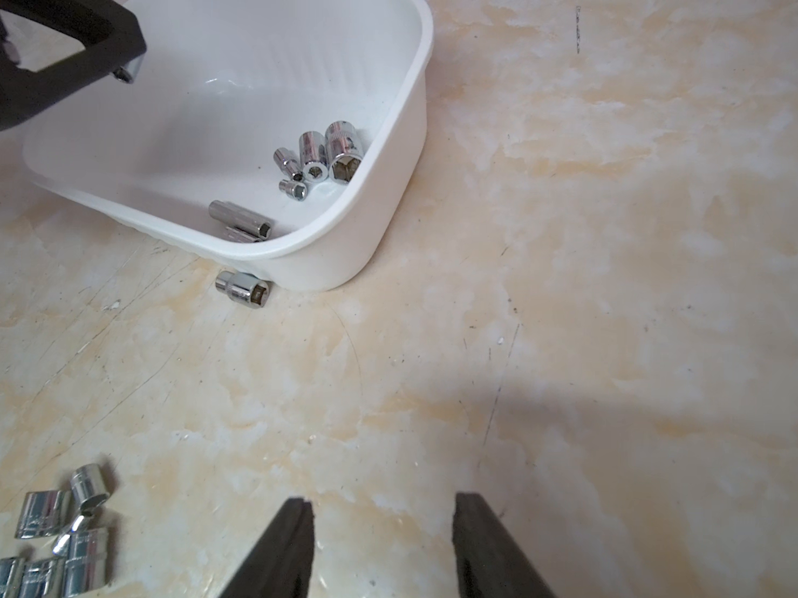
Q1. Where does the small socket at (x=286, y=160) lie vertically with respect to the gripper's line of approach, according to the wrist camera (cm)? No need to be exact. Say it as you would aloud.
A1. Up: seven centimetres.

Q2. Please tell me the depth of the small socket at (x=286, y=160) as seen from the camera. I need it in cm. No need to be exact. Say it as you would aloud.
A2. Twenty-four centimetres.

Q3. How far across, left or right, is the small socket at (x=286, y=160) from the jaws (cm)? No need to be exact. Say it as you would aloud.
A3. Left: six centimetres.

